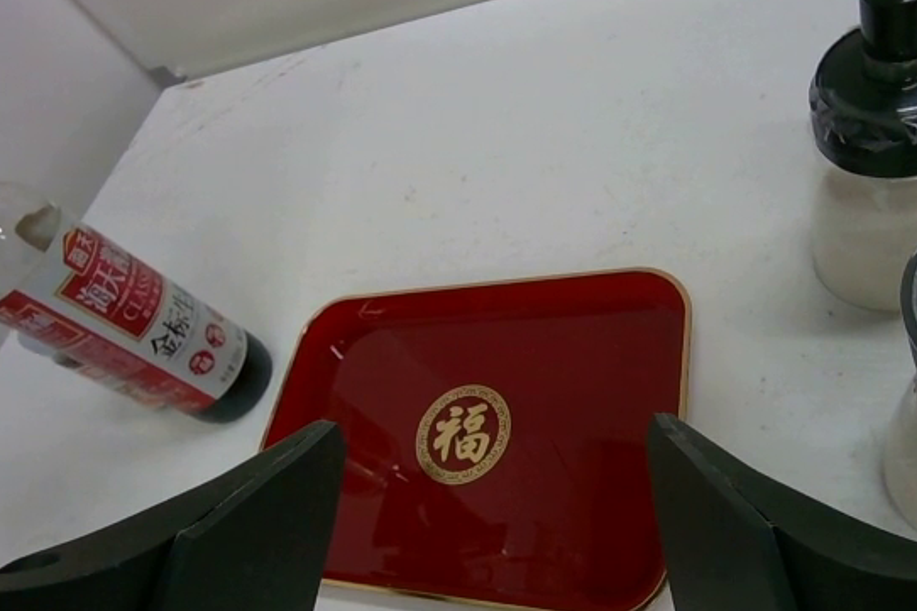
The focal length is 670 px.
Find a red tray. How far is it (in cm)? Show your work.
Position in the image: (491, 407)
Edge pixels: (453, 598), (490, 285)
Apparent span = √((490 - 453)² + (598 - 285)²) = 315 px
True span ≈ 16.5 cm
Distance = focal length · true span / apparent span = 670 · 16.5 / 315 = 35.1 cm
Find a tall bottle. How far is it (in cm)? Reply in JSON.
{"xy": [51, 280], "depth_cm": 31.4}
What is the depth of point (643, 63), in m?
0.437
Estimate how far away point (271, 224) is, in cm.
52.2
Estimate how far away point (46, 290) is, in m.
0.314
